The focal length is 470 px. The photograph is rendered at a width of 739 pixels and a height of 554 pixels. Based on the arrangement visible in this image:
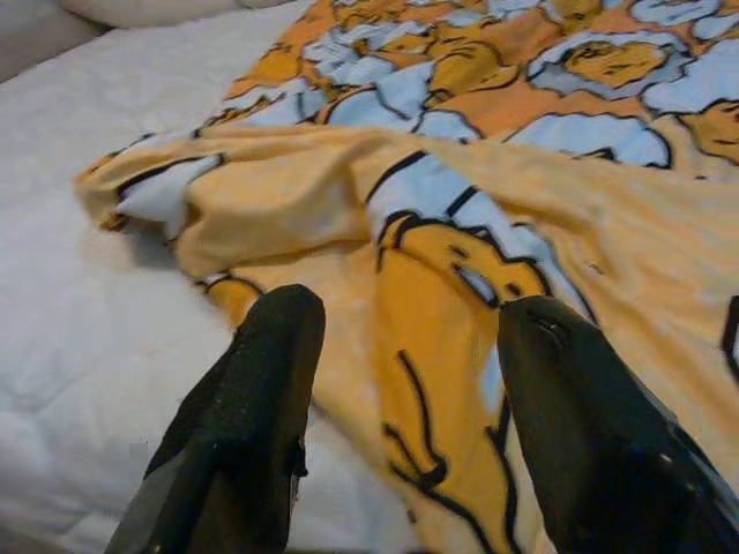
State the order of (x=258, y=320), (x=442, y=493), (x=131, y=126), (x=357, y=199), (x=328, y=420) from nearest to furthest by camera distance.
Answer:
(x=258, y=320), (x=442, y=493), (x=328, y=420), (x=357, y=199), (x=131, y=126)

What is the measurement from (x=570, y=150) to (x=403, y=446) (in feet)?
1.030

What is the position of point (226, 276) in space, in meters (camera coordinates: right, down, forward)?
(-0.113, -0.002, 0.357)

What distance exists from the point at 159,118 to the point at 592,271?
680 millimetres

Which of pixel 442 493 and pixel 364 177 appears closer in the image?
pixel 442 493

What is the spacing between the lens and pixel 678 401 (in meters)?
0.233

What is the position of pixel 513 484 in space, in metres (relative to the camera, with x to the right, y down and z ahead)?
(0.065, 0.097, 0.222)

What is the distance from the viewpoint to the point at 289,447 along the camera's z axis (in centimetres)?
7.0

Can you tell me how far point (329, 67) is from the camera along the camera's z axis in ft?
2.251

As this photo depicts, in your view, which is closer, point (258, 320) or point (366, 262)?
point (258, 320)

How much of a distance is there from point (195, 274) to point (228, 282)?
0.152 feet

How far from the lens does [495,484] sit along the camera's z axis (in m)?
0.221

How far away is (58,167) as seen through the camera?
65.4 centimetres

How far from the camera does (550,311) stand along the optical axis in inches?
3.41

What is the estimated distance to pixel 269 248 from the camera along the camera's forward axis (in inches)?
13.44

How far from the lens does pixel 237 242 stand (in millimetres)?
346

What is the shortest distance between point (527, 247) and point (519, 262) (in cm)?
1.8

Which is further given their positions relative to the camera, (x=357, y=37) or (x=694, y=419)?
(x=357, y=37)

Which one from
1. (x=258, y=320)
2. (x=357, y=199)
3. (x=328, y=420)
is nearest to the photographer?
(x=258, y=320)

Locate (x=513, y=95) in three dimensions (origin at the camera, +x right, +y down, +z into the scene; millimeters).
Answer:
(156, -208, 526)

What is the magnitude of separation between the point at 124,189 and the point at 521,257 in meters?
0.327

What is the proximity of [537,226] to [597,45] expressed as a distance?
408 mm

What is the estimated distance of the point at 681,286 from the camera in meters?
0.278
